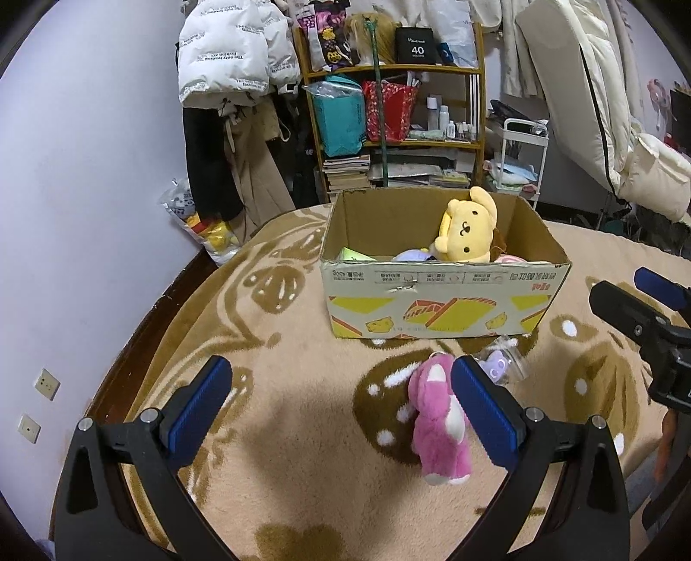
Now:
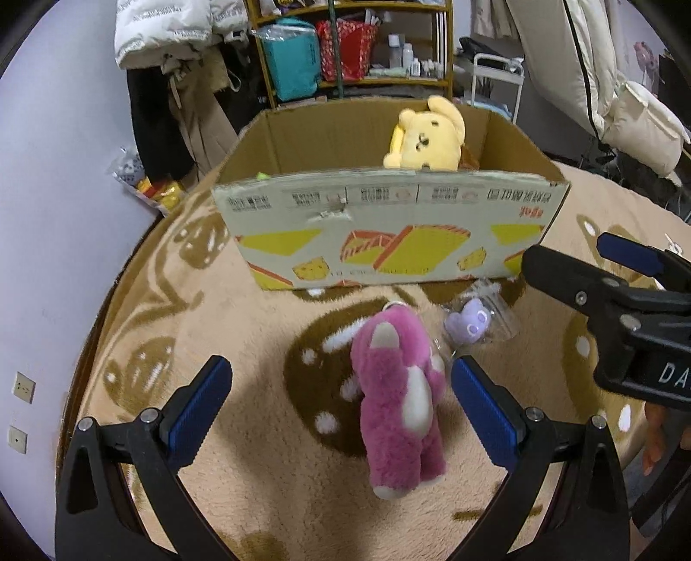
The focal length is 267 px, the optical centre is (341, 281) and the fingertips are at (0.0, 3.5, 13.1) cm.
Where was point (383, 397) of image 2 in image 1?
[434, 414]
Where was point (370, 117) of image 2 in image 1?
[424, 202]
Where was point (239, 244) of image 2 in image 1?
[330, 302]
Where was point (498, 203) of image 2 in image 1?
[517, 282]
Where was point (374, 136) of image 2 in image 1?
[426, 217]
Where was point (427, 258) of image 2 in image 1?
[464, 320]
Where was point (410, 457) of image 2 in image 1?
[451, 453]
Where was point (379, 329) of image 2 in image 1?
[434, 368]
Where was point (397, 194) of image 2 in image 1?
[450, 278]
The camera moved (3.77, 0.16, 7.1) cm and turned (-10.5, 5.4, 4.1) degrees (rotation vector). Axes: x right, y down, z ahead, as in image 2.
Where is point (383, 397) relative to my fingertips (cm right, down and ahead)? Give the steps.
In image 1: (434, 414)
Lens distortion: too large to triangulate
Depth by eye: about 13.0 cm
Right of the camera: about 2.2 cm
Down from the camera: about 6.1 cm
From the fingertips = (right, down, depth) - fingertips = (2.2, 6.1, 13.0) - (0.0, 3.5, 13.1) = (2.2, 2.6, -0.1) cm
Between the fingers? no
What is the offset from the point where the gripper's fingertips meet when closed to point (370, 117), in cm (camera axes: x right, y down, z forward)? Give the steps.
In image 1: (424, 202)
Lens distortion: too large to triangulate
Depth by eye: about 23.0 cm
Right of the camera: about 2.9 cm
Down from the camera: about -16.5 cm
From the fingertips = (right, down, depth) - fingertips = (2.9, -16.5, 23.0) - (0.0, 3.5, 13.1) = (2.9, -20.0, 9.9) cm
Between the fingers? no
